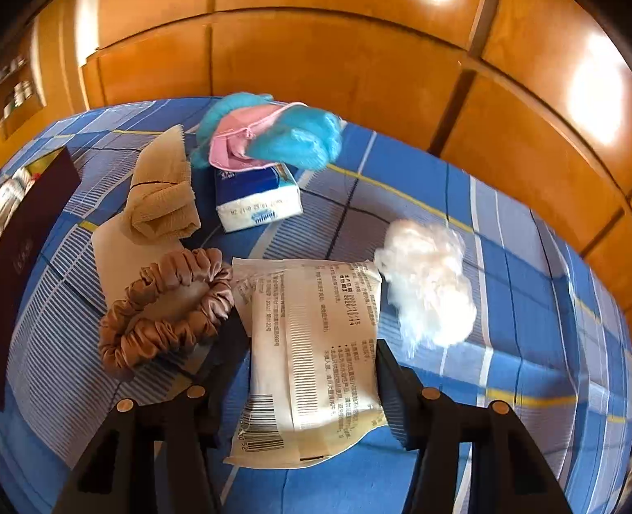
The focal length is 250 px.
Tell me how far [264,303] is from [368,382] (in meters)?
0.055

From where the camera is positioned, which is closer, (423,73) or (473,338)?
(473,338)

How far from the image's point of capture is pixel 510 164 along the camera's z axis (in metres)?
0.268

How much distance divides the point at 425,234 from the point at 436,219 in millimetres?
95

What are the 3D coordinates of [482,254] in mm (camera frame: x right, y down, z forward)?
(154, -5, 197)

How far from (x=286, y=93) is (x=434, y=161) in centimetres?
23.1

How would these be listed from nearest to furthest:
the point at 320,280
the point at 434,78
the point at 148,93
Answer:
the point at 320,280 → the point at 434,78 → the point at 148,93

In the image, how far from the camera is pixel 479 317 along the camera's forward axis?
0.509ft

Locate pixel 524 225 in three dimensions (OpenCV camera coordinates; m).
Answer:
(0.274, -0.048, 0.246)

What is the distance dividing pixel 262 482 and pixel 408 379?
0.081 meters

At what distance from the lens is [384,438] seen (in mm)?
100

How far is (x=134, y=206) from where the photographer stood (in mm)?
108

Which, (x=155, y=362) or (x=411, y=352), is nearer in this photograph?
(x=155, y=362)

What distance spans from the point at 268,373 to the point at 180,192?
10.0cm

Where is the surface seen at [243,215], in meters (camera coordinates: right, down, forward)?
(-0.044, -0.026, 0.150)

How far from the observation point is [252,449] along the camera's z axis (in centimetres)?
8.0

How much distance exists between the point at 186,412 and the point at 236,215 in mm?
116

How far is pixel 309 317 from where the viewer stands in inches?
3.98

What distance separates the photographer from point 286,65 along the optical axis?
28.3cm

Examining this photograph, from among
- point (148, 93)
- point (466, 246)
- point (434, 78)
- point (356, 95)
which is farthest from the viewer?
point (148, 93)

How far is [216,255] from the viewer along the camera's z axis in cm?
11.8

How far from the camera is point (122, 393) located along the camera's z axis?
87 millimetres

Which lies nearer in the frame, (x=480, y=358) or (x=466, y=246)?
(x=480, y=358)
